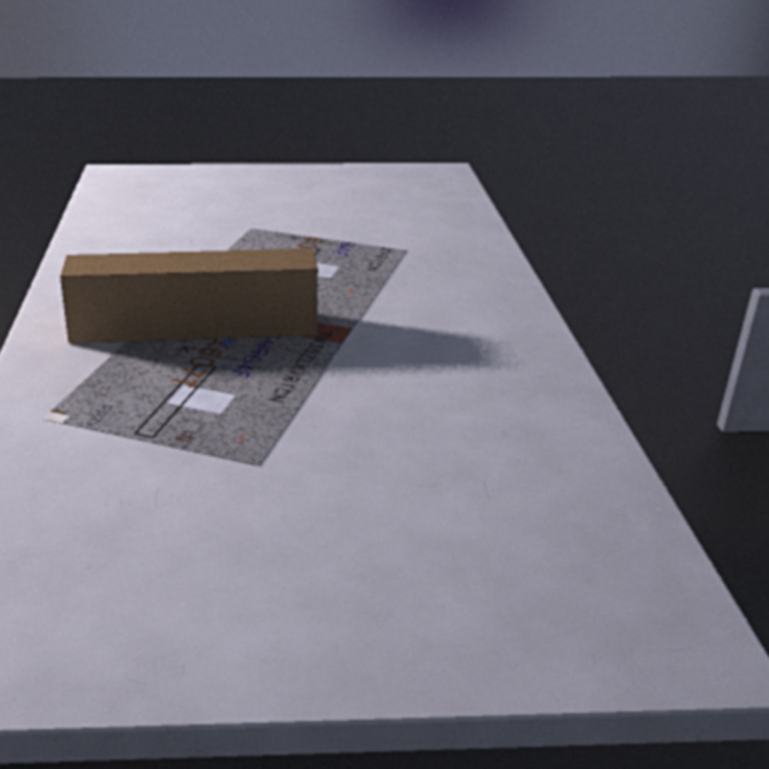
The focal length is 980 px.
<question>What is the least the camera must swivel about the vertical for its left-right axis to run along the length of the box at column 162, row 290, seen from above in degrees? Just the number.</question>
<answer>9</answer>
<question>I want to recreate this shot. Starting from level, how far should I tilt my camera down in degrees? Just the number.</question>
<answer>30</answer>
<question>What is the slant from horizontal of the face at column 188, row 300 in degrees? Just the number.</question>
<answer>90</answer>
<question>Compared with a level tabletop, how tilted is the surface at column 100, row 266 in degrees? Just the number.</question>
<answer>1</answer>
